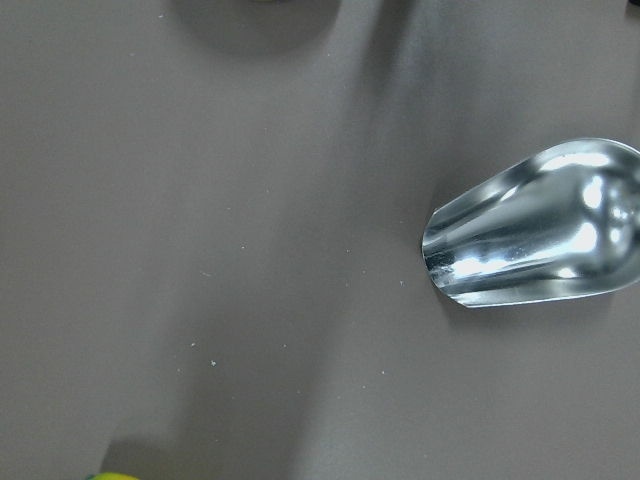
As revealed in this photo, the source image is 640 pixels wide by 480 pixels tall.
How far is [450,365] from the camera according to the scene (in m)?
0.323

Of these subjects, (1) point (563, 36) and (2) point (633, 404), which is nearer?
(2) point (633, 404)

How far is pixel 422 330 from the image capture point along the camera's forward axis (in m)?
0.325

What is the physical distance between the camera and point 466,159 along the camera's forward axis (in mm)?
337

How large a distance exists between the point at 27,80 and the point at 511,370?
416 millimetres

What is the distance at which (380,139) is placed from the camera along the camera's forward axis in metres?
0.339

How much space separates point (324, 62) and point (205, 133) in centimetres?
10.4

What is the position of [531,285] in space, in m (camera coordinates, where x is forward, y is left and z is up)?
(0.303, -0.139, -0.031)

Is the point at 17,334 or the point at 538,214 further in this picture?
the point at 17,334

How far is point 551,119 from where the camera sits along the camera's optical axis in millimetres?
338

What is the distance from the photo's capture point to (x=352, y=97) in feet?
1.126

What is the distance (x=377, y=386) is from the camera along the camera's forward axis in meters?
0.322

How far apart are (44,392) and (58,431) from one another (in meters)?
0.029

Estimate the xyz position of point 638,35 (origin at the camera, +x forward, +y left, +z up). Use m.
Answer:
(0.343, -0.238, 0.152)

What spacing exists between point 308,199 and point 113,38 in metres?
0.196

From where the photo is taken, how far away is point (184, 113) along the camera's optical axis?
0.345m

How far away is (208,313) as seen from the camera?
33.0 cm

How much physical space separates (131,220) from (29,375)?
13.1 cm

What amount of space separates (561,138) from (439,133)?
8.9 centimetres

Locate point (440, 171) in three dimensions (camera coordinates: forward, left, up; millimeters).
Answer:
(336, -88, 49)
